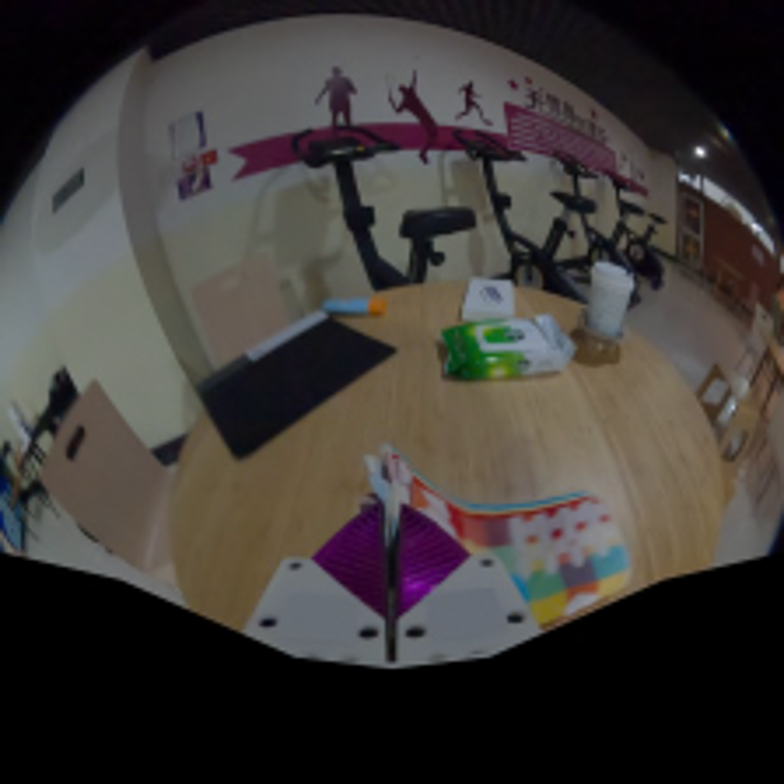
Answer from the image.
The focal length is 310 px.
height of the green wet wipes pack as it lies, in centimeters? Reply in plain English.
It's 4.6 cm tall.
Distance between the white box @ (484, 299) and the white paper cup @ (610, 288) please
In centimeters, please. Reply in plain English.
27.3 cm or so.
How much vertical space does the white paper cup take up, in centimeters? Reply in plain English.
It's 15.4 cm tall.
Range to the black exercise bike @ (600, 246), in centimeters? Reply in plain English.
224.0 cm or so.
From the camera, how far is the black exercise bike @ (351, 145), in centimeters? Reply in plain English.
Somewhere near 117.4 cm.
